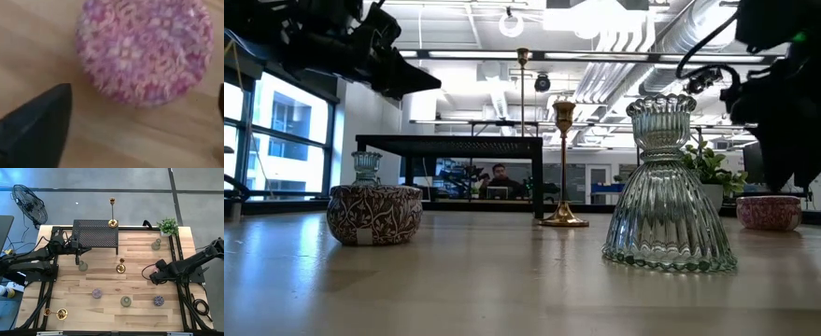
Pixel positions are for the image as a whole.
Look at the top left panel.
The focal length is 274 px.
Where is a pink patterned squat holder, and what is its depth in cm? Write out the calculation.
Pixel: (145, 46)
Edge pixels: (84, 67), (205, 7)
Size in pixels = √((205 − 84)² + (67 − 7)²) = 135 px
True size ≈ 5.8 cm
Distance from the camera = focal length × true size / size in pixels = 274 × 5.8 / 135 = 11.8 cm
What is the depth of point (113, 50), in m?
0.12
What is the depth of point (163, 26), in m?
0.12
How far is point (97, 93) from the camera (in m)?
0.16
